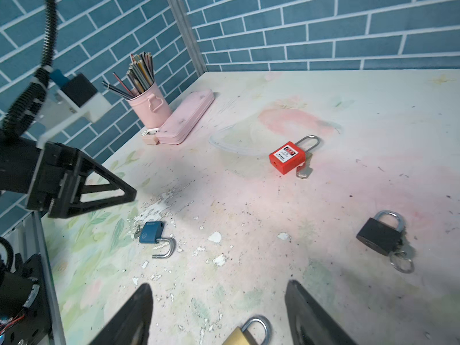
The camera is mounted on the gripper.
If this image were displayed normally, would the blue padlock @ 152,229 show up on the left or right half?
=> left
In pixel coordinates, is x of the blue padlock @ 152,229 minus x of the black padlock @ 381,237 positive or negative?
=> negative
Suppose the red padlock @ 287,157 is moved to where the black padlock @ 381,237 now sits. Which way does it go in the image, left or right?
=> right
